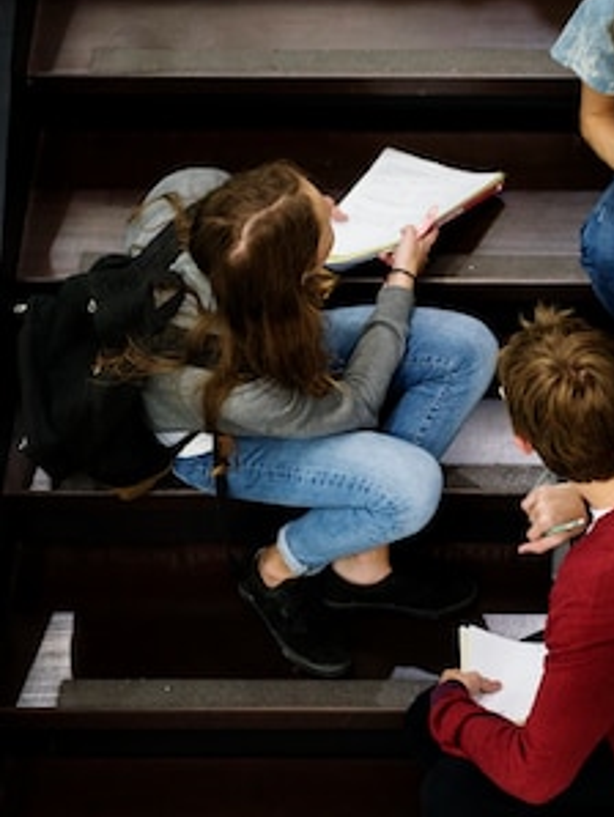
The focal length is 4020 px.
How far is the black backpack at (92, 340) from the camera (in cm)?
565.2
